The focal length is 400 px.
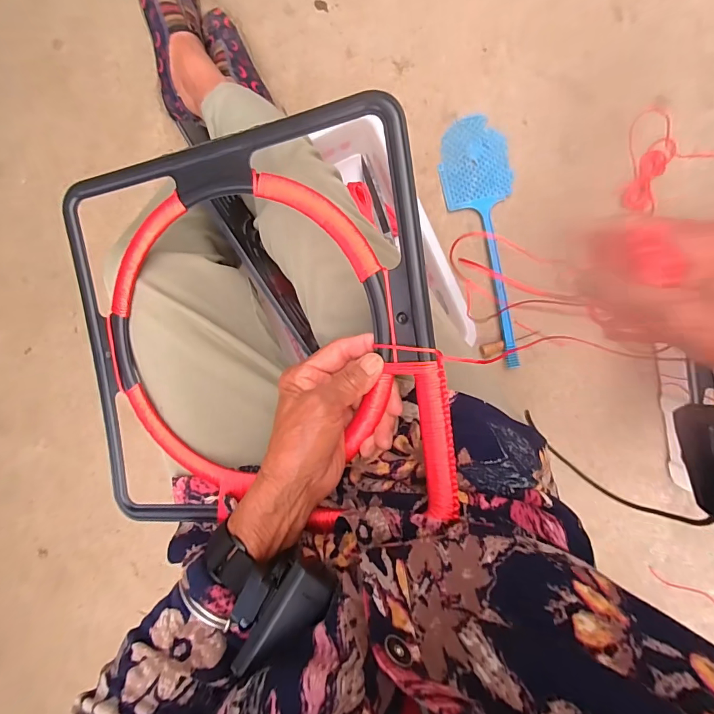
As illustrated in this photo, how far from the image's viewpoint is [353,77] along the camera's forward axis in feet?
2.16

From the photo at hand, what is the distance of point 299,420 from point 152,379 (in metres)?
0.19

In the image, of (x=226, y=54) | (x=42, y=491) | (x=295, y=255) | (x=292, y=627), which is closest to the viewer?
(x=292, y=627)

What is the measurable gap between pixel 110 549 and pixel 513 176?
3.343ft

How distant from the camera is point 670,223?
0.758 ft

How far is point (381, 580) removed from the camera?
228 mm

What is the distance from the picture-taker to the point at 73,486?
74.8cm

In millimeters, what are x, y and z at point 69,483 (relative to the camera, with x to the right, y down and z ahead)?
(-548, 235, 745)

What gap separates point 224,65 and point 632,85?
67.6 cm

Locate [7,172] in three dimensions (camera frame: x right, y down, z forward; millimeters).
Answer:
(-628, -333, 659)

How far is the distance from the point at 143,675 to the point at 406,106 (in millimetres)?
783

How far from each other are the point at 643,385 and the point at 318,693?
0.74m

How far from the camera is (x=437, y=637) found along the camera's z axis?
0.702ft

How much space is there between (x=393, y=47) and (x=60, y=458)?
3.180ft

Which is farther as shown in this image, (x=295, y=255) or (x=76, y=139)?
(x=76, y=139)

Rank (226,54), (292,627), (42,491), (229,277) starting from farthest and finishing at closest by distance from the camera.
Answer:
(42,491)
(226,54)
(229,277)
(292,627)

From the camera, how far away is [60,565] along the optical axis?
2.656 feet

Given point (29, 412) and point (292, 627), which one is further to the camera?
point (29, 412)

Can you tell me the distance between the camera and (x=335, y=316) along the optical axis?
15.62 inches

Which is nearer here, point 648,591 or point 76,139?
point 76,139

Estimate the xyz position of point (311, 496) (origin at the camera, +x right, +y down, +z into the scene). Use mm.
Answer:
(-34, 96, 284)

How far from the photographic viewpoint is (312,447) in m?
0.27

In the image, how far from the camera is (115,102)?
2.168ft
